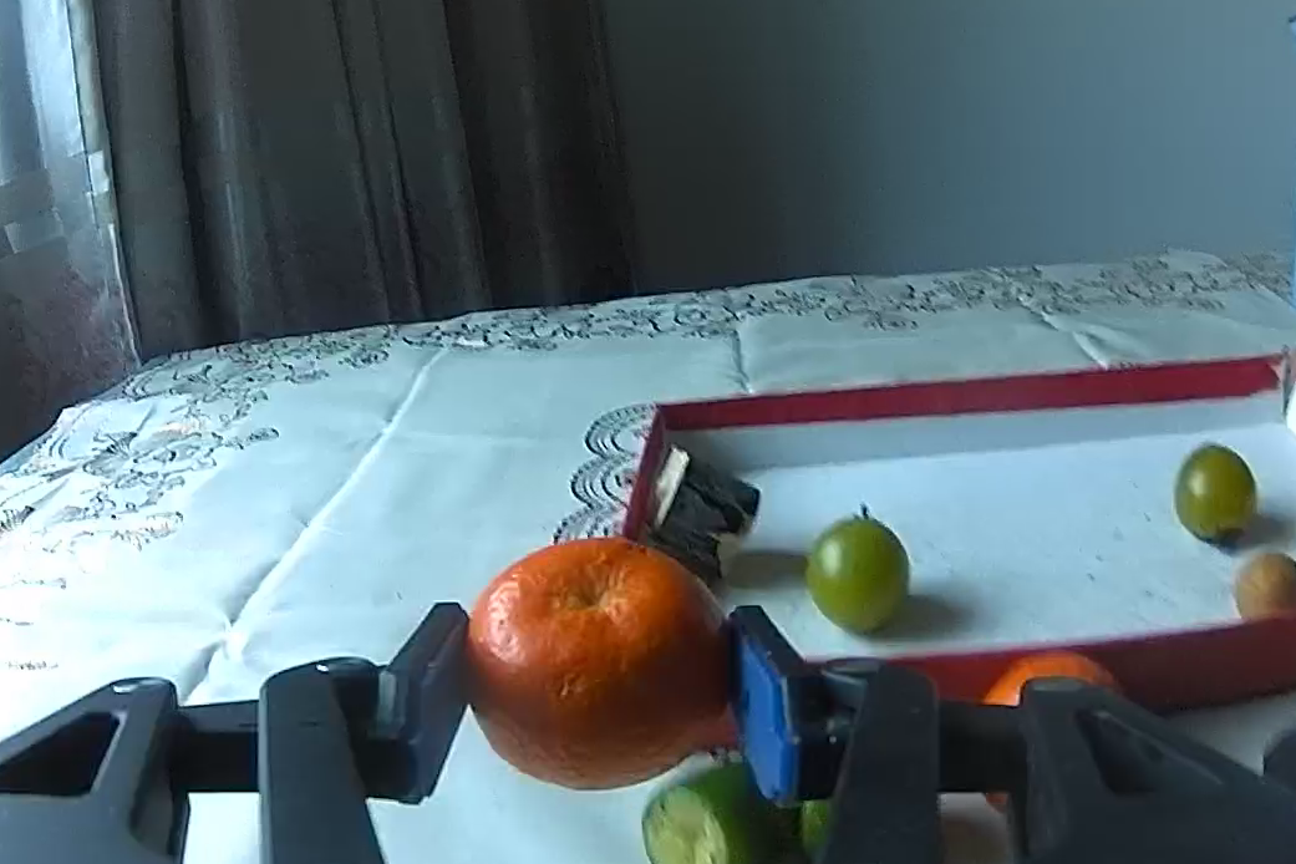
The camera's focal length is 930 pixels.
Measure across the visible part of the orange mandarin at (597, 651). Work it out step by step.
Real size ≈ 3.9 cm
Endpoints: (589, 538), (607, 789)
Size in pixels = √((607 - 589)² + (789 - 538)²) = 252 px
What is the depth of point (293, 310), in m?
0.871
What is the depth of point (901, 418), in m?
0.394
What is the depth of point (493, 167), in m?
1.253
